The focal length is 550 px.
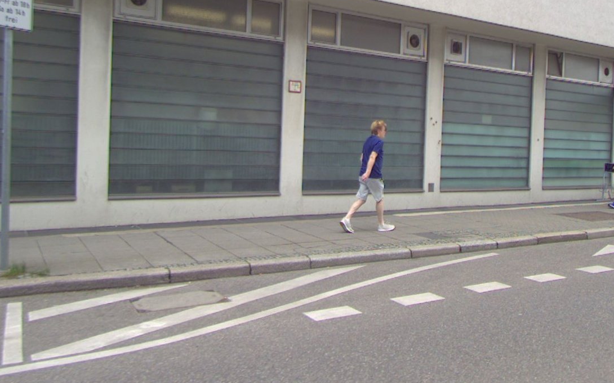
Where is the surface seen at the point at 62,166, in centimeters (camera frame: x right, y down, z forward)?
(-360, -37, 834)

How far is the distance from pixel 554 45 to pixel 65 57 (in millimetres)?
11305

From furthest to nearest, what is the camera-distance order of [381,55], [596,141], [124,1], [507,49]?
[596,141] > [507,49] > [381,55] > [124,1]

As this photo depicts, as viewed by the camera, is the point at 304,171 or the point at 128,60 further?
the point at 304,171

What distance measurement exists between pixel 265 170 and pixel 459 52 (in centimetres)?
516

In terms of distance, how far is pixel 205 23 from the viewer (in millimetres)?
9093

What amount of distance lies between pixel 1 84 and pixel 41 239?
226 cm

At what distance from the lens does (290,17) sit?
982 cm

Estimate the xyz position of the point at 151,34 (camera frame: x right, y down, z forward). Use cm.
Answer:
(-246, -239, 870)

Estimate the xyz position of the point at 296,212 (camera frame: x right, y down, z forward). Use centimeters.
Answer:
(-19, 35, 1001)

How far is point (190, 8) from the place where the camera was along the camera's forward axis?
899 centimetres

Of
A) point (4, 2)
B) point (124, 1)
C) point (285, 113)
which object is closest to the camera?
point (4, 2)

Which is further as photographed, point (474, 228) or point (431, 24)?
point (431, 24)

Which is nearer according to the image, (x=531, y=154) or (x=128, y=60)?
(x=128, y=60)

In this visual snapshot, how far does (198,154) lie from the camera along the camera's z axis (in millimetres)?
9489

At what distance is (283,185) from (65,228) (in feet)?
12.0

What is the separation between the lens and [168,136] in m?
9.15

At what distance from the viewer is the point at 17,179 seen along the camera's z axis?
8.02m

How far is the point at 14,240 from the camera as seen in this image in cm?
716

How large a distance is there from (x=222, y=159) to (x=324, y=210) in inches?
82.9

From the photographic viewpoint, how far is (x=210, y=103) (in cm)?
932

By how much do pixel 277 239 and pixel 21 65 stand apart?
4367 millimetres

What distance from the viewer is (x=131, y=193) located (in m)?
8.77
